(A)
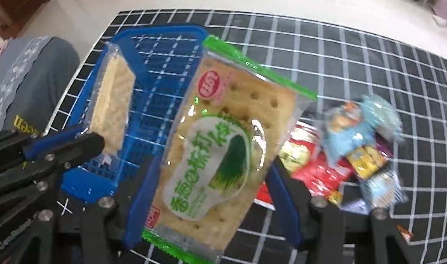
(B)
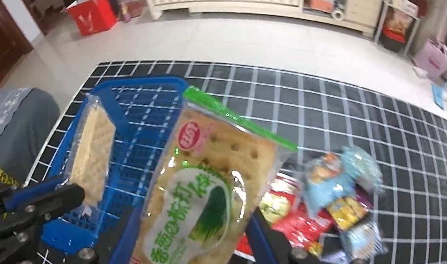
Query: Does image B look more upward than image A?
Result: Yes
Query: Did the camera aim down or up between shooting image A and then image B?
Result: Up
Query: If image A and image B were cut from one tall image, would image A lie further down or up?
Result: Down
